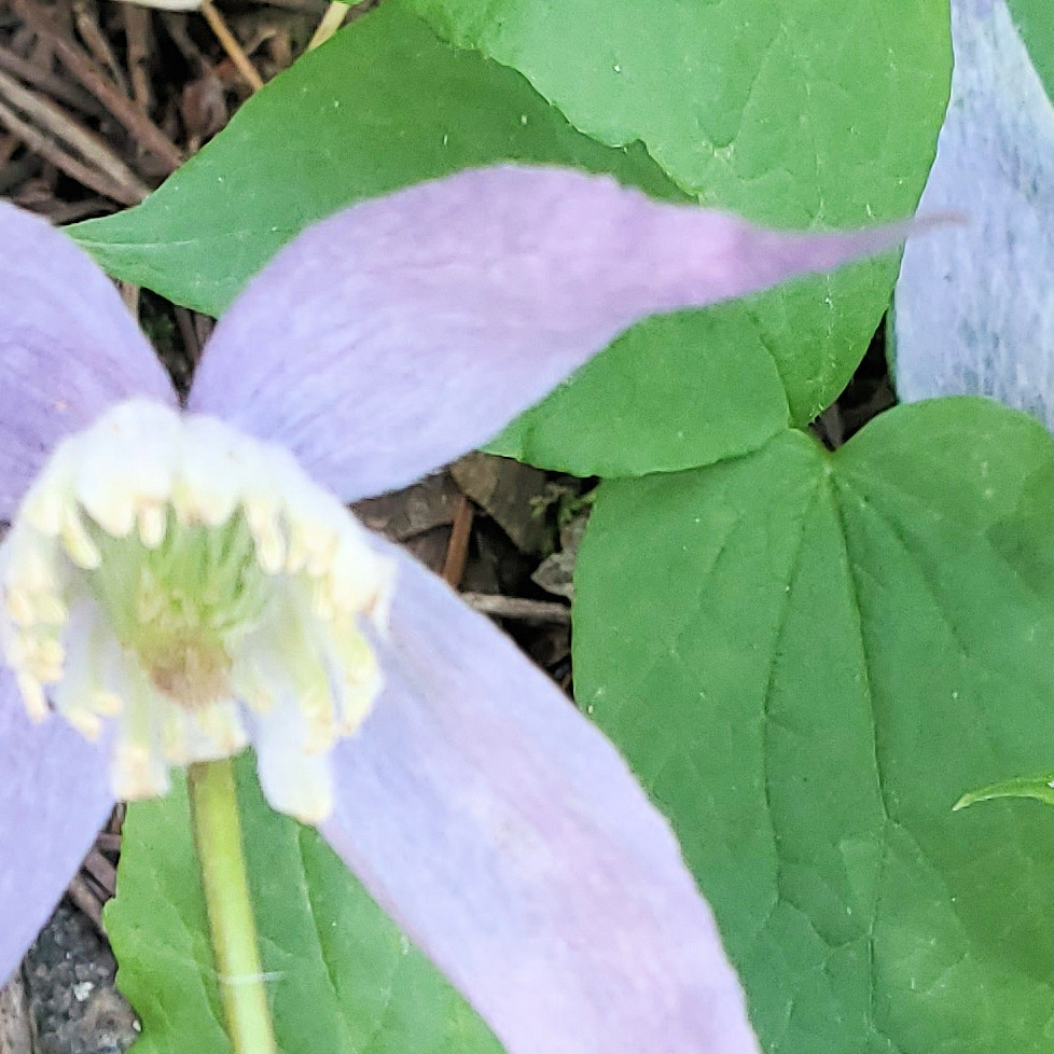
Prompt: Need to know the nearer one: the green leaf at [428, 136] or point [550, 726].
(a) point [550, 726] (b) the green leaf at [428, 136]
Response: a

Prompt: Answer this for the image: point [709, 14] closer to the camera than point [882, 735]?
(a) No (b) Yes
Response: b

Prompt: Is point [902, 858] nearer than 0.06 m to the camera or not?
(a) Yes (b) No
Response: b

